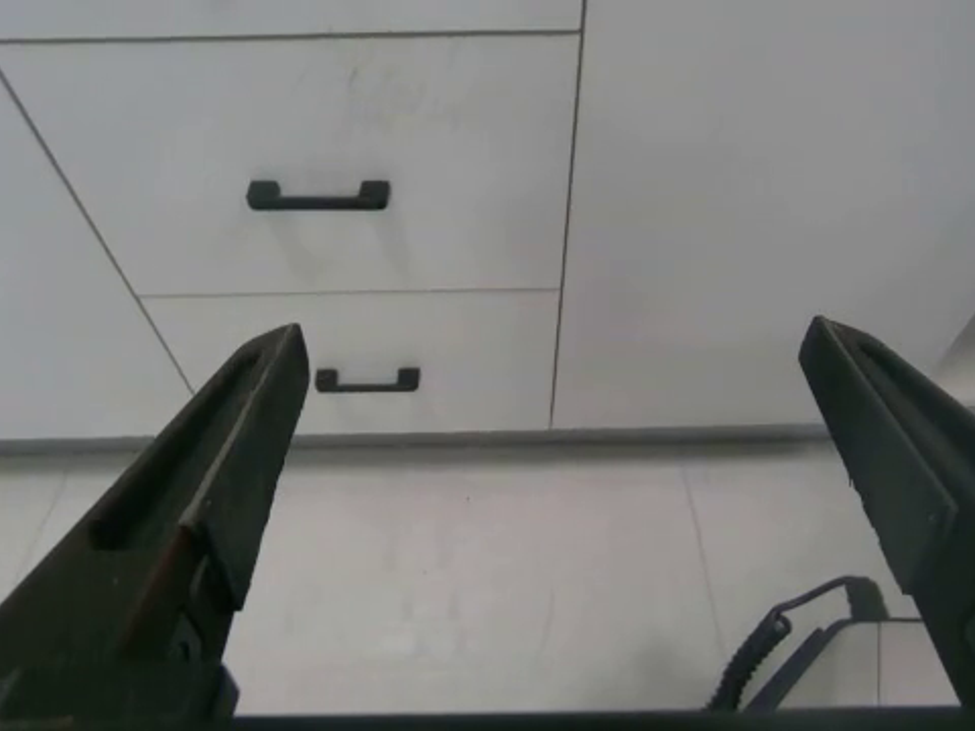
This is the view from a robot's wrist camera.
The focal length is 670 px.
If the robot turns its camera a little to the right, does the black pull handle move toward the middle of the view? no
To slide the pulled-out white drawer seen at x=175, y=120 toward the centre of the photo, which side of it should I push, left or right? left
